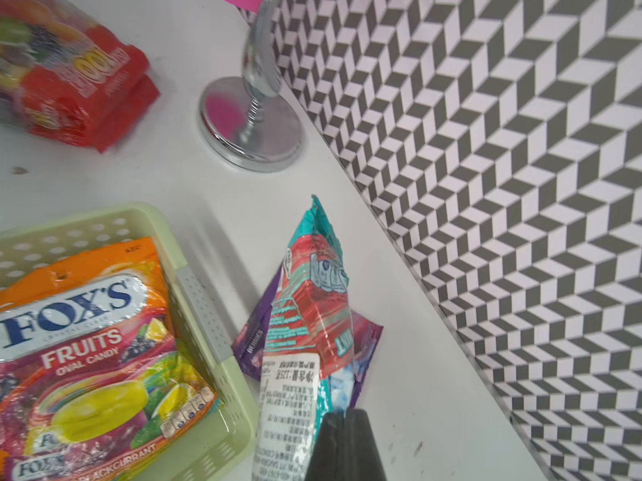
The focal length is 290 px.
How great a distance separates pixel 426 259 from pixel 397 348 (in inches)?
5.53

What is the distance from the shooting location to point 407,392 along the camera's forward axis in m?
0.391

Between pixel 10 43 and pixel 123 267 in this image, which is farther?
pixel 10 43

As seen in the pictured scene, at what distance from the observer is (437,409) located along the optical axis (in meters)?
0.403

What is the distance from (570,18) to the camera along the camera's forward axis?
0.859 ft

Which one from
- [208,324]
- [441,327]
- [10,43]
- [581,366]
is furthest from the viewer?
[441,327]

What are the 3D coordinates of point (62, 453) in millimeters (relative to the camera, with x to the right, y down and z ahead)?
(-182, 140, 198)

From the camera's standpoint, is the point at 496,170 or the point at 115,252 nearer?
the point at 115,252

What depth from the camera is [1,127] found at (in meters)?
0.314

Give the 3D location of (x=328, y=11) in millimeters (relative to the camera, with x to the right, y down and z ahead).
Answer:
(12, -304, 429)

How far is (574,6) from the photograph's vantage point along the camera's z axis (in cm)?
25.8

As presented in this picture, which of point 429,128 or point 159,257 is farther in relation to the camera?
point 429,128

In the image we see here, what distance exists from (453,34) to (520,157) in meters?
0.147

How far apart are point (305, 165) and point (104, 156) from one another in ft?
0.898

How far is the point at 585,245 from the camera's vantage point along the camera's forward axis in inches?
12.17

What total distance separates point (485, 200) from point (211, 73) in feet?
1.511

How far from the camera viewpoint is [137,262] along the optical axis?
0.274 metres

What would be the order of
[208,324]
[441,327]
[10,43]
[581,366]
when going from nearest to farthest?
[208,324], [10,43], [581,366], [441,327]

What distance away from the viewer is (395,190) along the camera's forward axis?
455 mm

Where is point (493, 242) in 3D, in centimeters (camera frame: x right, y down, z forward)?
(22.6, 0.3, 37.5)

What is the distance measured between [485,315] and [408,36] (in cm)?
36.8

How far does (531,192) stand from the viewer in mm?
327

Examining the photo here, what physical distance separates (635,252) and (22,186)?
2.051ft
